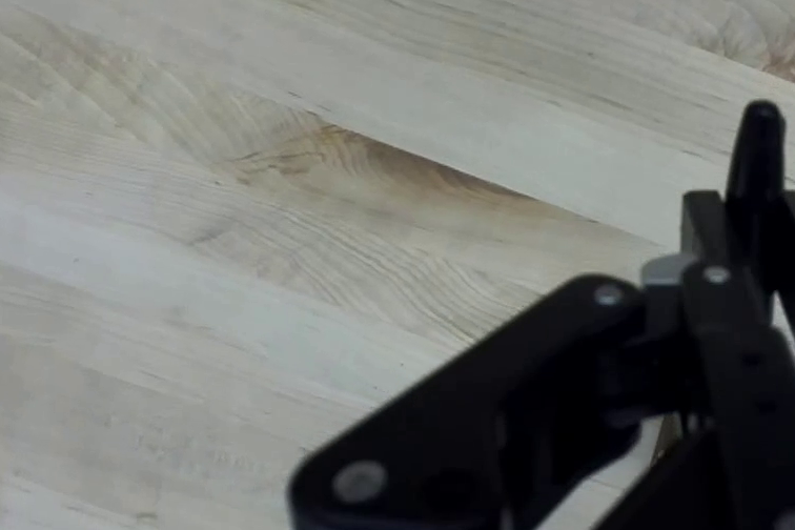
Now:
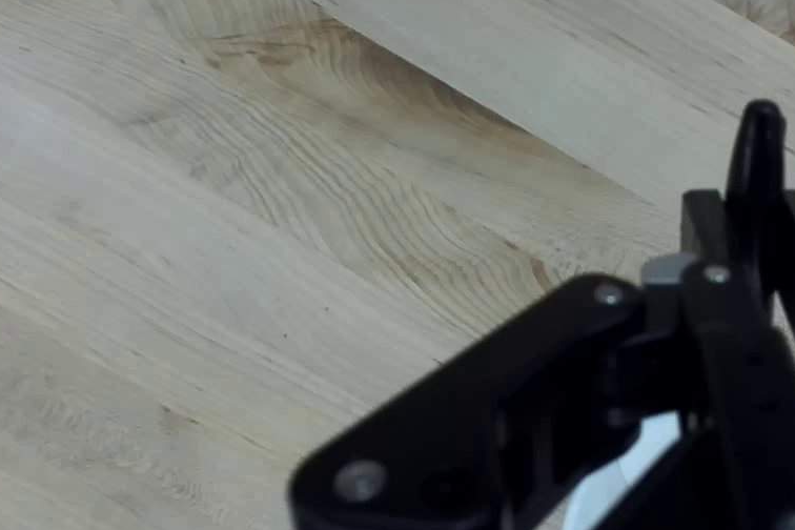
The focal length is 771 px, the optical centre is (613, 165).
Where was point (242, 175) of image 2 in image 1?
[300, 270]
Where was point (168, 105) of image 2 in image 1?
[220, 222]
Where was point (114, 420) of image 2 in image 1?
[268, 460]
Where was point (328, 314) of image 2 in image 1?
[405, 369]
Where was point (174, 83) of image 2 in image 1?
[218, 203]
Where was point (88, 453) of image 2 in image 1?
[259, 484]
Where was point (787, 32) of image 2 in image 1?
[768, 64]
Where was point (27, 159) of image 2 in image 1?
[128, 281]
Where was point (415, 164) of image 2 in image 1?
[442, 241]
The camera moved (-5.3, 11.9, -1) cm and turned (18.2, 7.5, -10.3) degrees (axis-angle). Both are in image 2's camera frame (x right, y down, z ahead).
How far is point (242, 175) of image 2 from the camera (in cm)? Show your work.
Match in image 1: (300, 270)
Lens distortion: small
Corrected for the turn = (300, 270) rotated by (-18.2, -7.5, 10.3) degrees = (98, 476)
Shift in y = 476 - 175 = 301 px
Pixels from centre = 476 - 165 = 311 px
Depth = (focal length * move down - pixels from centre * move ahead) / shift = (771 * 11.9 - 311 * (-1)) / 301 = (9174.9 - (-311)) / 301 = 9485.9 / 301 = 31.5 cm
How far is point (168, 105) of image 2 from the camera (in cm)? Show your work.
Match in image 1: (220, 222)
Lens distortion: small
Corrected for the turn = (220, 222) rotated by (-18.2, -7.5, 10.3) degrees = (22, 403)
Shift in y = 403 - 105 = 298 px
Pixels from centre = 403 - 165 = 238 px
Depth = (focal length * move down - pixels from centre * move ahead) / shift = (771 * 11.9 - 238 * (-1)) / 298 = (9174.9 - (-238)) / 298 = 9412.9 / 298 = 31.6 cm
